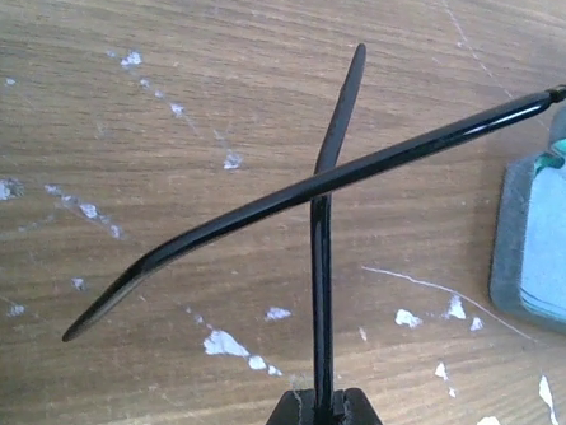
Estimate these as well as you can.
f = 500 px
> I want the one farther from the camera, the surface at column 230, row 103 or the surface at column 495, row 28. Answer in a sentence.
Out of the surface at column 230, row 103 and the surface at column 495, row 28, the one further from the camera is the surface at column 495, row 28.
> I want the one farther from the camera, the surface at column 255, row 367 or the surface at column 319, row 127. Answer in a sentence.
Out of the surface at column 255, row 367 and the surface at column 319, row 127, the one further from the camera is the surface at column 319, row 127.
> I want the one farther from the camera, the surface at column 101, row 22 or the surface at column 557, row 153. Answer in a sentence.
Out of the surface at column 101, row 22 and the surface at column 557, row 153, the one further from the camera is the surface at column 557, row 153.
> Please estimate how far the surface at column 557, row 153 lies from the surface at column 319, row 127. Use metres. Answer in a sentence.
In the real scene, the surface at column 557, row 153 and the surface at column 319, row 127 are separated by 0.099 meters, point to point.
